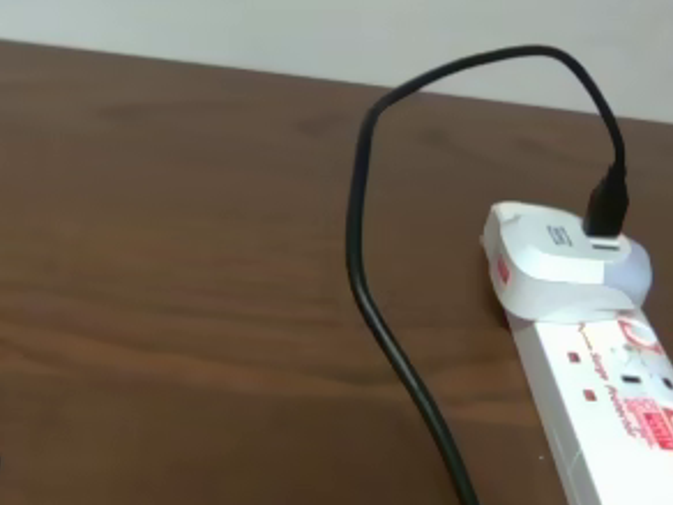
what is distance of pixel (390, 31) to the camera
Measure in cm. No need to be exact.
About 60 cm.
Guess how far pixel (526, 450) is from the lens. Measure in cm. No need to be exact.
Somewhere near 32 cm.
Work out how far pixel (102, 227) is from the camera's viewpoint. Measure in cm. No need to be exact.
It's roughly 41 cm from the lens.
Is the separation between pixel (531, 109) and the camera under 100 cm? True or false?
True
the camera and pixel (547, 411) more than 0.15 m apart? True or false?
True
